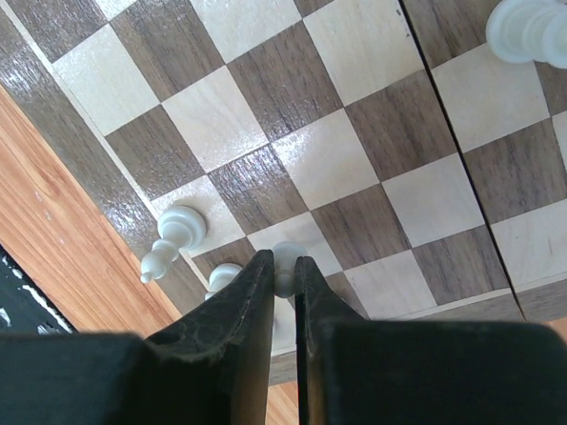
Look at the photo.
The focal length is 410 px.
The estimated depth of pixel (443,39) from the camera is 122 mm.
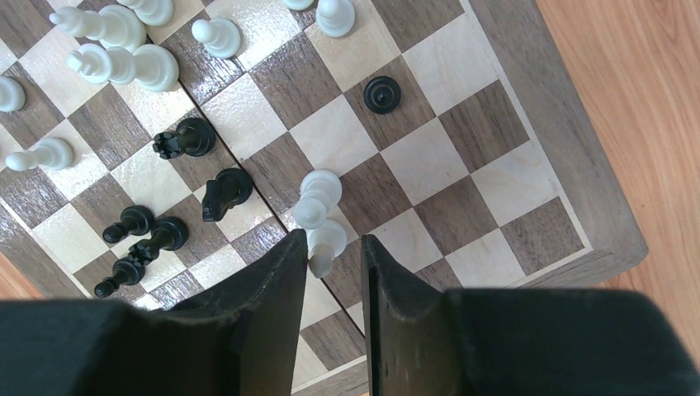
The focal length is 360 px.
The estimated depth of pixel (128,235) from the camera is 182 mm.
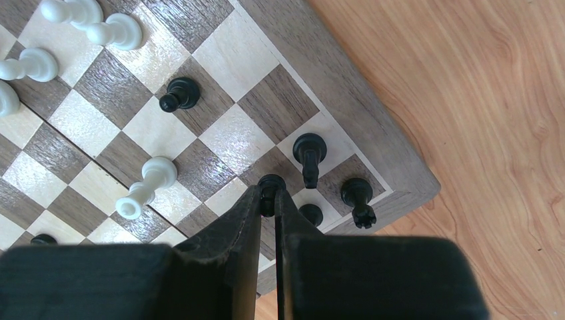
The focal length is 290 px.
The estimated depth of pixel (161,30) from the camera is 132 mm.
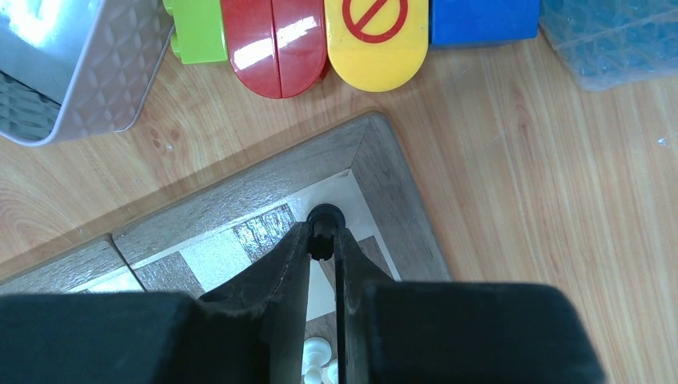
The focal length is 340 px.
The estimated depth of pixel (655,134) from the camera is 163 mm.
